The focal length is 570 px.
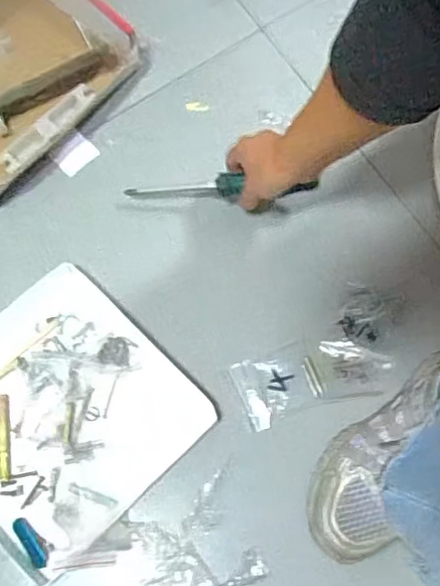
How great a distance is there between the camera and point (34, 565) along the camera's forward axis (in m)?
0.507

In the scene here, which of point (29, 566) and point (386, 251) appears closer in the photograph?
point (29, 566)

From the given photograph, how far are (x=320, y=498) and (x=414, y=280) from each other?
0.241 meters

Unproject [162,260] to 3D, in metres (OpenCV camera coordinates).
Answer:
(-0.060, -0.033, 0.613)

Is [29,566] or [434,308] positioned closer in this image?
[29,566]

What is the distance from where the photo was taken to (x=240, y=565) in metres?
0.512

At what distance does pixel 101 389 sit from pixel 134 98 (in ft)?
1.072

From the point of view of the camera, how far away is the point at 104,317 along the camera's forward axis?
1.916 ft

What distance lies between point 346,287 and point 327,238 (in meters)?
0.060

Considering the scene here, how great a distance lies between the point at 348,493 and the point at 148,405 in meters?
0.208

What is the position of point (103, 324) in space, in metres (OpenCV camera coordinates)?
(-0.117, 0.033, 0.582)

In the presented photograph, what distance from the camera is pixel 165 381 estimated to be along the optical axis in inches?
22.14

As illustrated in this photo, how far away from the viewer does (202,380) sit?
56.4 cm

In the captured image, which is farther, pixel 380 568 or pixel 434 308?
pixel 434 308

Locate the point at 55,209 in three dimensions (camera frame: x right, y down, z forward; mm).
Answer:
(-173, -86, 624)

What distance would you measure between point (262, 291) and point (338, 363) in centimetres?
10.9

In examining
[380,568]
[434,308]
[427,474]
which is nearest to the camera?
[427,474]

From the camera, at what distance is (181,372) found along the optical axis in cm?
56.4

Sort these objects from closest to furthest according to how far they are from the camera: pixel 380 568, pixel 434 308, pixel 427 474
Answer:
pixel 427 474, pixel 380 568, pixel 434 308

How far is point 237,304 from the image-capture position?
1.953 ft

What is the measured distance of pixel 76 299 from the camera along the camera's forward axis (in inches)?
23.06

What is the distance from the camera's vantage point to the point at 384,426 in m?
0.513

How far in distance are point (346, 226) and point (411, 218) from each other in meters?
0.069
